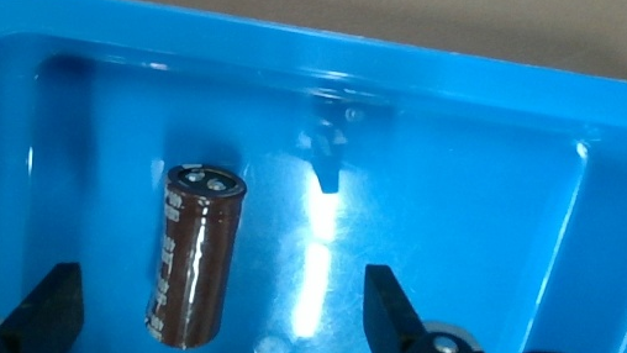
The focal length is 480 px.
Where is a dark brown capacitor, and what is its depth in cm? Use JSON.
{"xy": [198, 258], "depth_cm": 16.5}
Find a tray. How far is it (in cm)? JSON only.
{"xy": [226, 32], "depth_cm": 14.5}
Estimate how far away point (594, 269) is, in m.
0.182
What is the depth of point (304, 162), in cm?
18.6
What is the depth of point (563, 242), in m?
0.193
